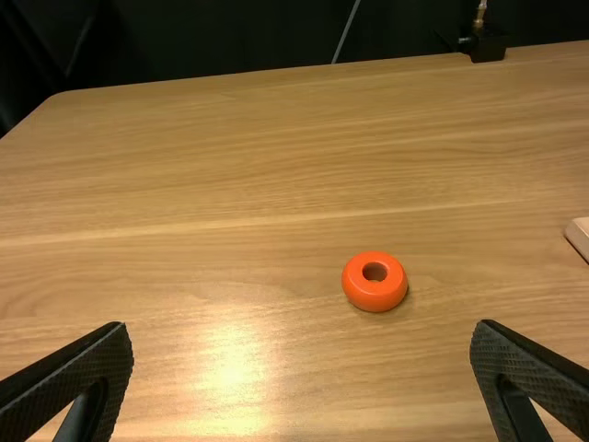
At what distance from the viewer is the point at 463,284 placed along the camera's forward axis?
0.248 meters

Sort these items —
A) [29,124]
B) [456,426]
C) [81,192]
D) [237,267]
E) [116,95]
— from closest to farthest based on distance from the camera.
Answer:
[456,426], [237,267], [81,192], [29,124], [116,95]

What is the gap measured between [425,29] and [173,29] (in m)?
0.423

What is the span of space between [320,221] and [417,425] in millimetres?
167

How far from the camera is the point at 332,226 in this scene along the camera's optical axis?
0.302m

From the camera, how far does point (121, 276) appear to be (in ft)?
0.924

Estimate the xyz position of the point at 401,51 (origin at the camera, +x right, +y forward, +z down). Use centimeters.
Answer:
(18.3, 62.9, -29.6)

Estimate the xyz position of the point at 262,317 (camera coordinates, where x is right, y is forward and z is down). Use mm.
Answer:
(-23, 243, 66)

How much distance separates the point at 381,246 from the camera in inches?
11.04

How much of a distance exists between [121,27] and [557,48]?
682mm

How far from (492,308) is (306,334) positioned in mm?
123

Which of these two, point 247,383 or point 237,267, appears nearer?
point 247,383

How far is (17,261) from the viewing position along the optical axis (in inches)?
11.99

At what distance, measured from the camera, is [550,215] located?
0.946 feet

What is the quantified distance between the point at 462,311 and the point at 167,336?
0.639 feet

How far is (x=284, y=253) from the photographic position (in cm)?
28.4

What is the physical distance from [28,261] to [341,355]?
27.3 cm

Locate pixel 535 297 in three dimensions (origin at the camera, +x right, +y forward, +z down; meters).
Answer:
(0.157, 0.235, 0.052)

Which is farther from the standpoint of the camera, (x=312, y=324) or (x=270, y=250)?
(x=270, y=250)

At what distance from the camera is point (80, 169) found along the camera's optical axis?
15.88 inches

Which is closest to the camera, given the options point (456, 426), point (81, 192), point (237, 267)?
point (456, 426)

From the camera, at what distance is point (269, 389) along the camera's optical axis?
0.681 feet

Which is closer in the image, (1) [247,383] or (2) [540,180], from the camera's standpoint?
(1) [247,383]
